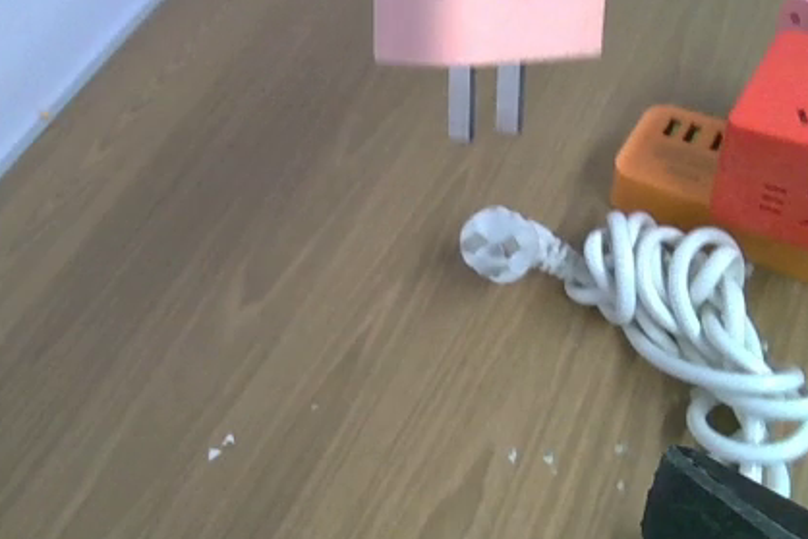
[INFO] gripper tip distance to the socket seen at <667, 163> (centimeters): 32
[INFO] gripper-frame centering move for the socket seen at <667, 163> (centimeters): right: 17, down: 5
